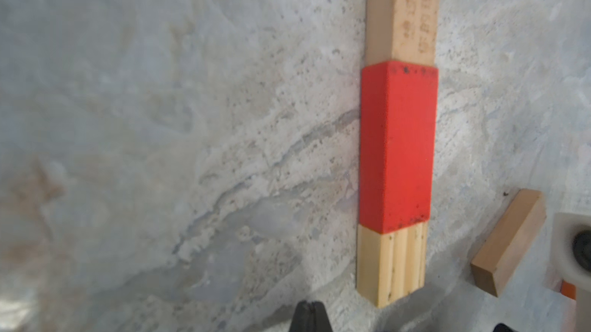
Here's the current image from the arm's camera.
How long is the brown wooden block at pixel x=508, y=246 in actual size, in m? Roughly 0.077 metres.
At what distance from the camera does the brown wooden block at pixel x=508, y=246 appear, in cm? I'd say 15.9 centimetres.
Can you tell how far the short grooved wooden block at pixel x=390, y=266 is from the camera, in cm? Somewhere near 10.0 centimetres.
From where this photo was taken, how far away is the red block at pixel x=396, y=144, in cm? 9.2 centimetres.
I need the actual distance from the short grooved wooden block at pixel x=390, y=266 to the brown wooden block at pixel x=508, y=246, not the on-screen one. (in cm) Looks like 11.1 centimetres.
